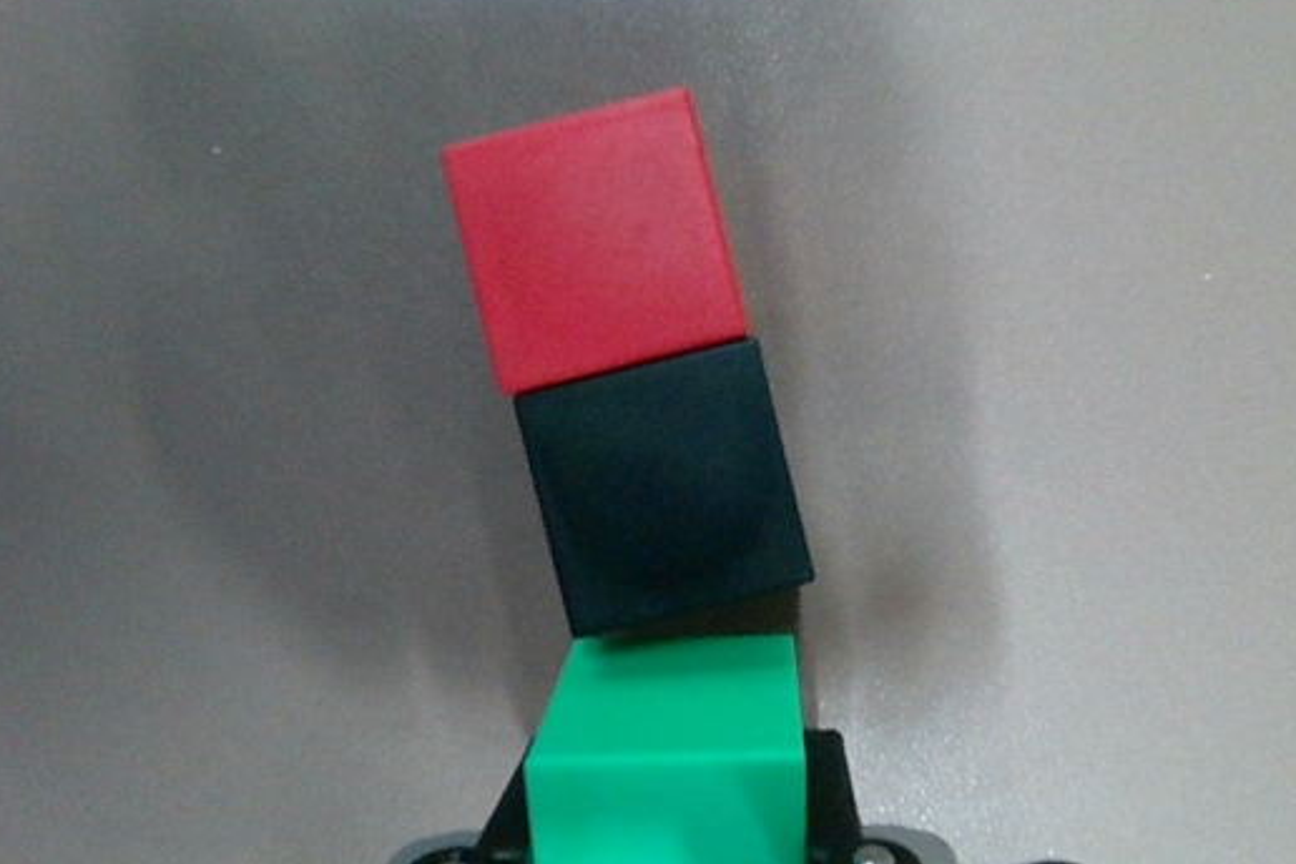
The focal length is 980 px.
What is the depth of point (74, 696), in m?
0.171
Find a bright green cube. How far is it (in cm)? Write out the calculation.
Location: (669, 752)
Edge pixels: (531, 817), (805, 813)
Apparent size = sqrt((805 - 531)^2 + (817 - 813)^2) = 274 px
Physical size ≈ 3.4 cm
Depth = focal length * physical size / apparent size = 980 * 3.4 / 274 = 12.2 cm
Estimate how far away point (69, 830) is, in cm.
17.2
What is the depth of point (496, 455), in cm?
17.0
